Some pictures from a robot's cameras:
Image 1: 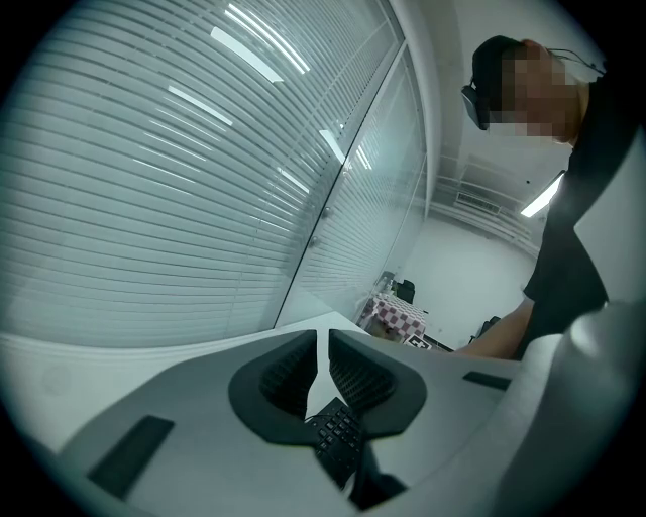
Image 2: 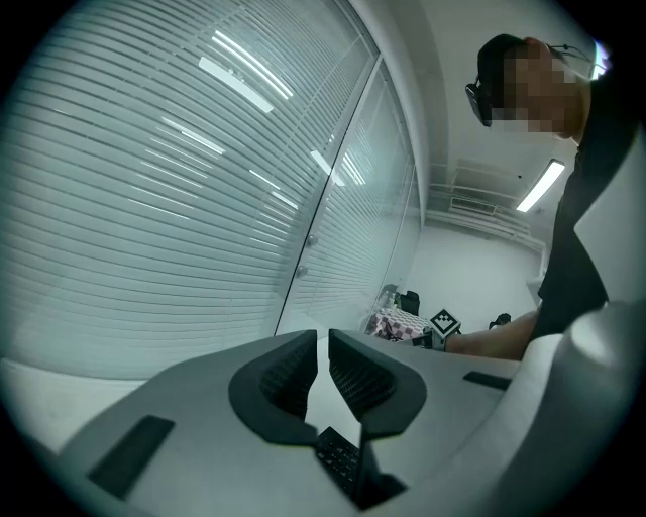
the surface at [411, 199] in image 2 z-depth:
68 inches.
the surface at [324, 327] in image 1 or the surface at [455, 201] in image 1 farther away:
The surface at [455, 201] in image 1.
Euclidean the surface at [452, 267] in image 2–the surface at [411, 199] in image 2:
108 inches.
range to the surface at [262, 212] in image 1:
14 inches.
